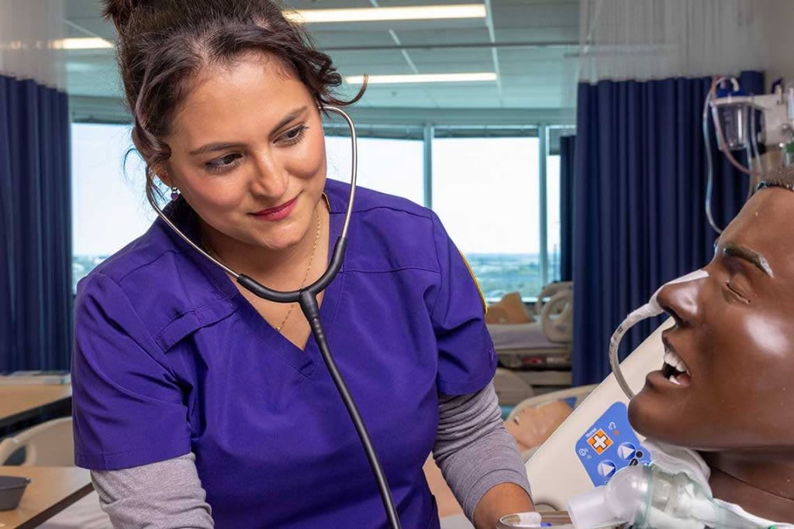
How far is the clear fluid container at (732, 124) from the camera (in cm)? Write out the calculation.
Opposite edges: (731, 103), (733, 150)
Physical span: about 18.9 cm
Span in the image = sqrt((733 - 731)^2 + (150 - 103)^2) = 47 px
Focal length: about 900 px
Distance = focal length * physical span / span in the image = 900 * 18.9 / 47 = 361.9 cm
